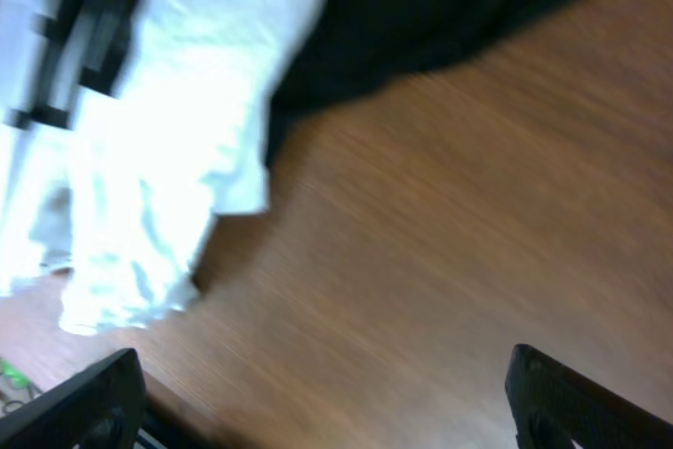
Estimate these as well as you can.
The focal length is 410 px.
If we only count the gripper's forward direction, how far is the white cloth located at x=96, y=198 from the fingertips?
about 14.1cm

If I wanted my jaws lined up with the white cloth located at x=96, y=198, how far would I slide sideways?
left 13.1cm

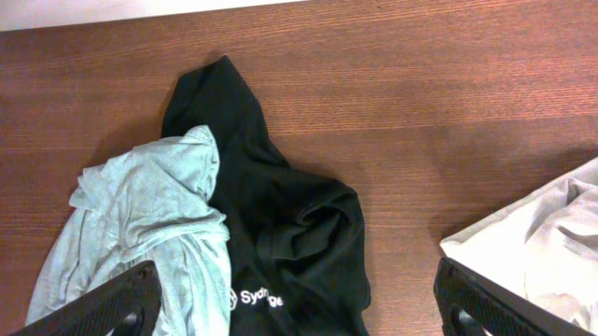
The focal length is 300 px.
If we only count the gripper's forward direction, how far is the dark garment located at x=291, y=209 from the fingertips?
about 17.7cm

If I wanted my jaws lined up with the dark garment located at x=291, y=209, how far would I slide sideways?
left 0.7cm

